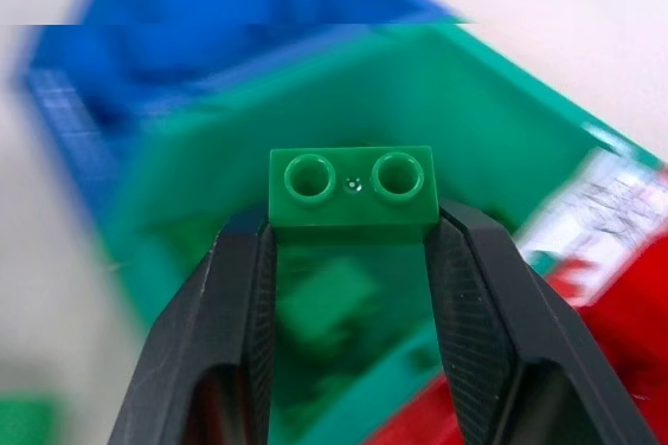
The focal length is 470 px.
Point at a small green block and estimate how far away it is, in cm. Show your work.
Position in the image: (363, 194)
Endpoints: (269, 194), (436, 194)
Apparent span = 436 - 269 = 167 px
Physical span: about 3.1 cm
Distance = focal length * physical span / apparent span = 470 * 3.1 / 167 = 8.7 cm
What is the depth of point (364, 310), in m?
0.169
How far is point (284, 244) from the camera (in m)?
0.094
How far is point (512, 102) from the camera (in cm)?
19.3
